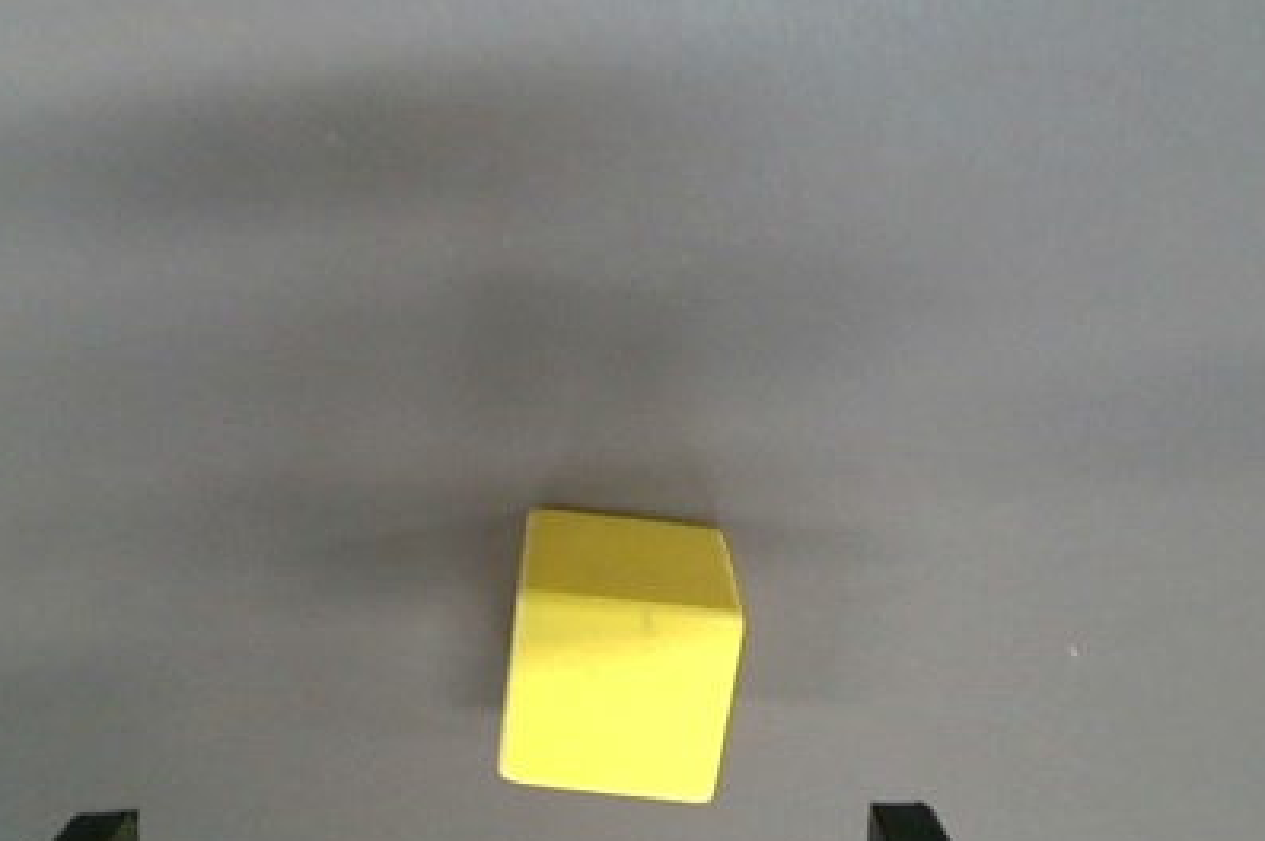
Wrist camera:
the block - width: 0.049 metres
